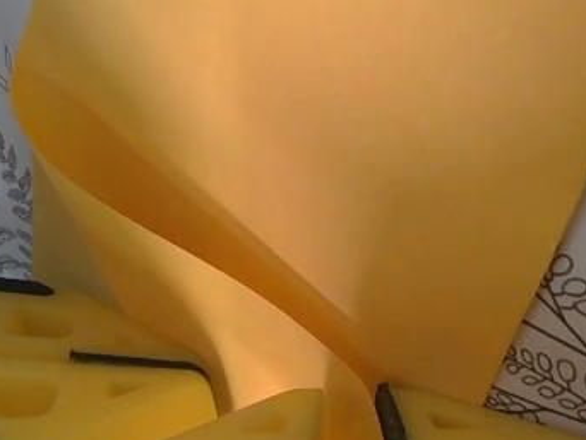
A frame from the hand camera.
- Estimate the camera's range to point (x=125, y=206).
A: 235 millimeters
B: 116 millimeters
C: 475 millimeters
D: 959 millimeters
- B
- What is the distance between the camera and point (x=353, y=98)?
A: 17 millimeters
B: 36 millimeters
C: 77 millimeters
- C
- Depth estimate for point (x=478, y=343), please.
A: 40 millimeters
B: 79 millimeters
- B
